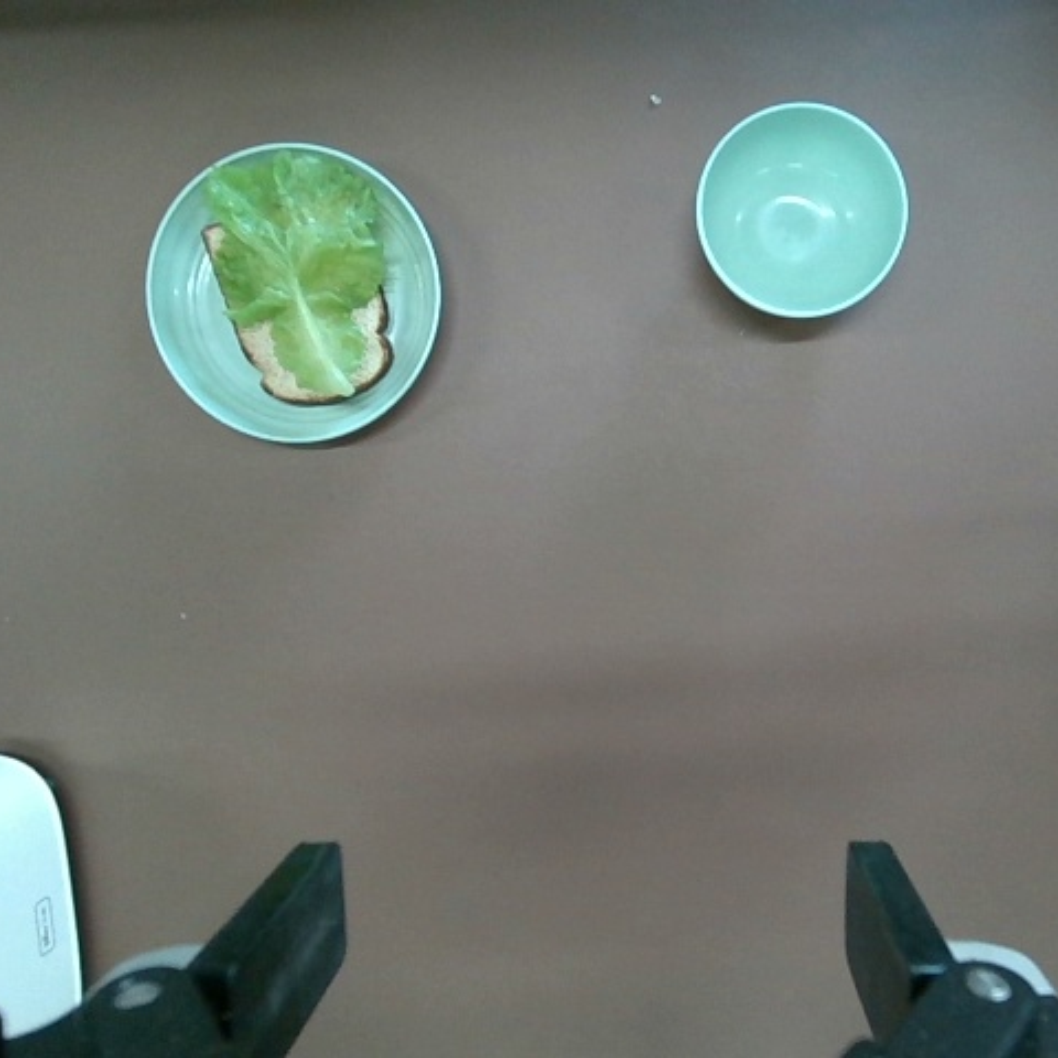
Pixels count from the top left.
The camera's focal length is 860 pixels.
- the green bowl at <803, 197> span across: 135 mm
